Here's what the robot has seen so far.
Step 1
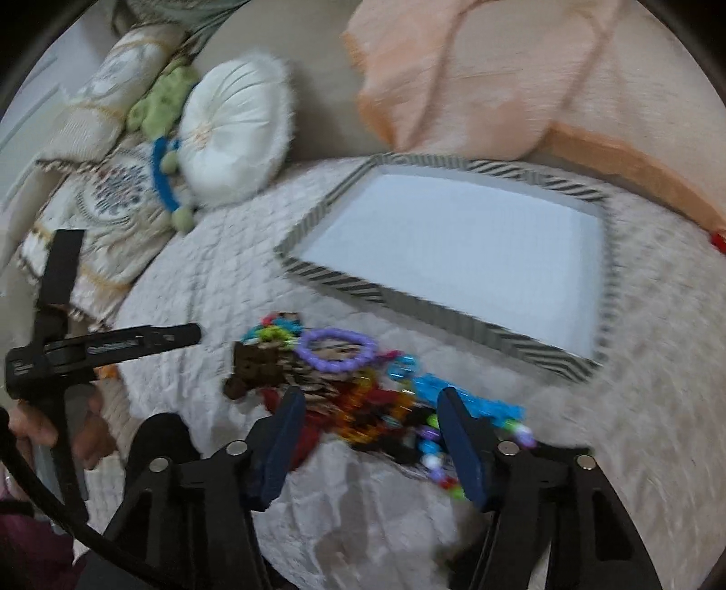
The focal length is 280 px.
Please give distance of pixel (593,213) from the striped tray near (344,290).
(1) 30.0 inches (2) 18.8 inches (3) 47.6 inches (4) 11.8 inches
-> (4) 11.8 inches
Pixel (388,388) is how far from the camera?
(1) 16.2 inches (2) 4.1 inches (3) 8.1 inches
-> (3) 8.1 inches
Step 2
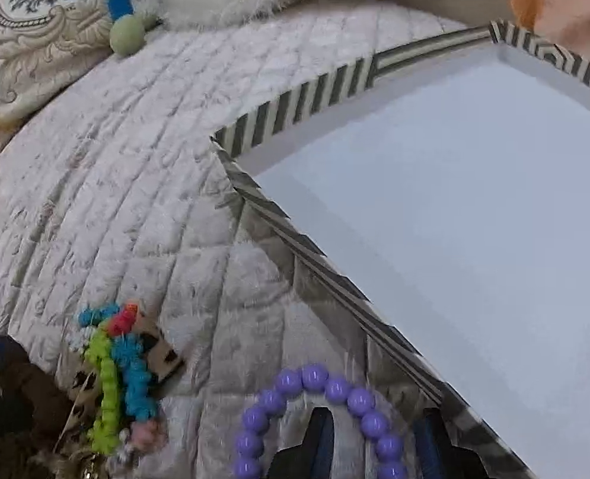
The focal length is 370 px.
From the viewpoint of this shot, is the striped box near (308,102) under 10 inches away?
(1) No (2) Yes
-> (2) Yes
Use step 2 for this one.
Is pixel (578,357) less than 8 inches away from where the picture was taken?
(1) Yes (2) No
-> (1) Yes
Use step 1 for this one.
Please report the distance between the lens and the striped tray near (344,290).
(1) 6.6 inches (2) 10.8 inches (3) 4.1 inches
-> (2) 10.8 inches
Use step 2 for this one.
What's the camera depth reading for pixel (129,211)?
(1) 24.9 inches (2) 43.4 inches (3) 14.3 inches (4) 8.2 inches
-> (4) 8.2 inches
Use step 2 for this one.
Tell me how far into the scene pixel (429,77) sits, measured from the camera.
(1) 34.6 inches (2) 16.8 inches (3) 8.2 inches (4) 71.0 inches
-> (3) 8.2 inches
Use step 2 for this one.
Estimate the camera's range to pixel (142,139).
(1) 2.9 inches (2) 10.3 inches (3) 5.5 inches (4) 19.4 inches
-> (2) 10.3 inches
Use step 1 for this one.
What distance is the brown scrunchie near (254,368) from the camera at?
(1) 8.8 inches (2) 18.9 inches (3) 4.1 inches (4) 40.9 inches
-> (1) 8.8 inches
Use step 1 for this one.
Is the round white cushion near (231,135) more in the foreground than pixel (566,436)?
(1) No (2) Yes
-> (1) No
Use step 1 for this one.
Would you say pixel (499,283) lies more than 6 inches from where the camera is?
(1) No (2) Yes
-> (2) Yes
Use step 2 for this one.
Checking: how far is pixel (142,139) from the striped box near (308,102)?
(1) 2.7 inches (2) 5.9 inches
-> (2) 5.9 inches
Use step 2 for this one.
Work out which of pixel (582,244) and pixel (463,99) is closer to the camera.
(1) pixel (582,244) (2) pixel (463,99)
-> (1) pixel (582,244)
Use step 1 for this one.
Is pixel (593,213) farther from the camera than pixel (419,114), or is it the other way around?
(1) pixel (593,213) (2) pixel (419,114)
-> (2) pixel (419,114)
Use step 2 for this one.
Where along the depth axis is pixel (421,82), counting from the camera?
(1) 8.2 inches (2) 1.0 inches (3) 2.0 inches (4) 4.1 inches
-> (1) 8.2 inches
